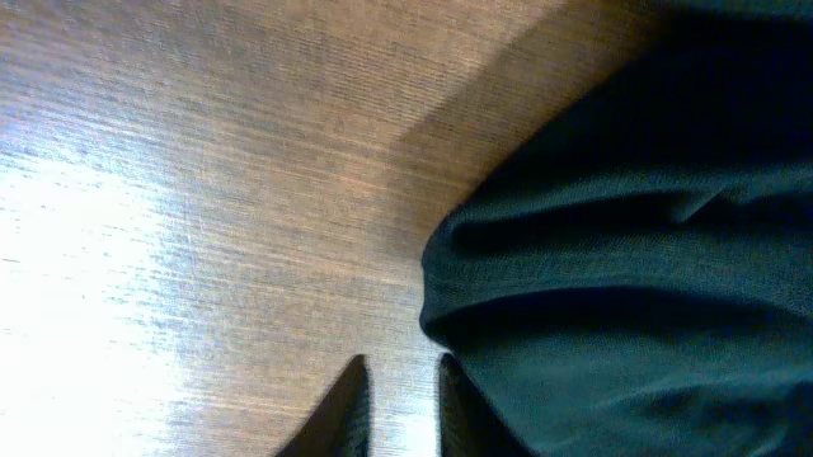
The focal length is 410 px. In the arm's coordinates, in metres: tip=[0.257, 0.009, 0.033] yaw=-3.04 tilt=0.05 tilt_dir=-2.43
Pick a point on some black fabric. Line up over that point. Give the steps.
Black fabric: pixel (619, 259)
Where the gripper would land: (399, 272)
Offset right in the image ~ 0.065 m
Offset up in the image ~ 0.013 m
Image right, in the arm's axes = (cos(yaw), sin(yaw)) = (cos(-3.04), sin(-3.04)) = (-0.995, -0.101)
Image up, in the arm's axes = (-sin(yaw), cos(yaw)) = (0.101, -0.995)
Move = offset right * image right + offset up * image up = 0.065 * (-0.995, -0.101) + 0.013 * (0.101, -0.995) = (-0.063, -0.019) m
New position = tip + move = (0.257, 0.009) + (-0.063, -0.019) = (0.194, -0.010) m
Distance to move = sqrt((-0.063)**2 + (-0.019)**2) = 0.066 m
Lined up before moving (within 0.02 m)? 0.066 >= 0.02, so no
